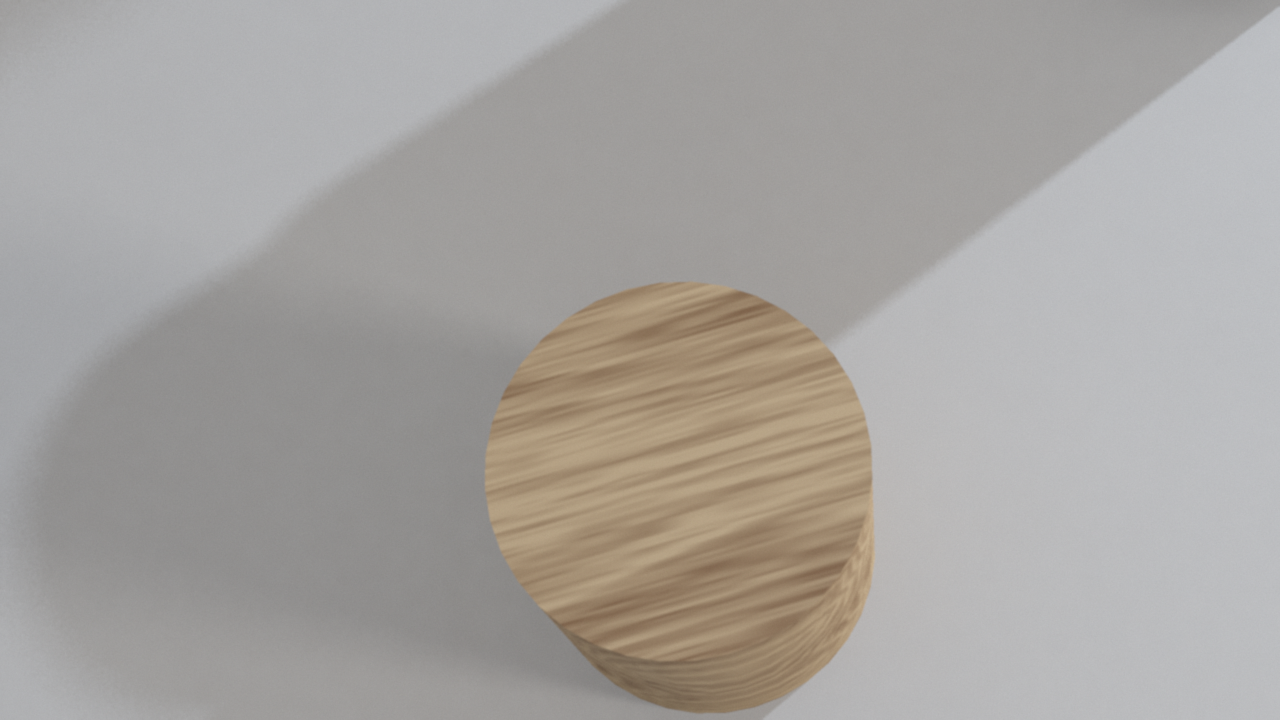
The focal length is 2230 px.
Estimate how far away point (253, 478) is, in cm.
35.3
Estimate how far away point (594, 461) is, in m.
0.29
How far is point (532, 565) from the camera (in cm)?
28.8
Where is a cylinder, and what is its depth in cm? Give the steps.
Location: (687, 494)
Endpoints: (487, 504), (872, 492)
Apparent size = √((872 - 487)² + (504 - 492)²) = 385 px
Real size ≈ 5.0 cm
Distance = focal length × real size / apparent size = 2230 × 5.0 / 385 = 29.0 cm
